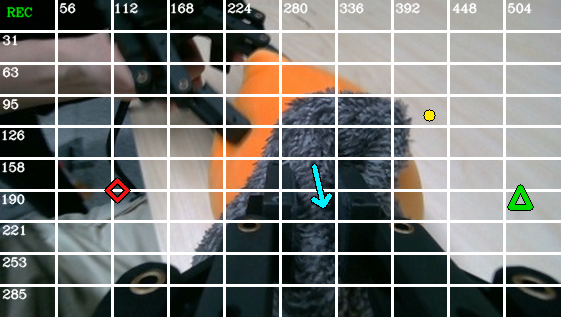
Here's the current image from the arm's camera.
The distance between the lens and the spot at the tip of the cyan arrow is 3.5 inches.
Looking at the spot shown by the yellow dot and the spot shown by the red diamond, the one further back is the spot shown by the red diamond.
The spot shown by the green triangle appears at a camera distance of 8.1 inches.
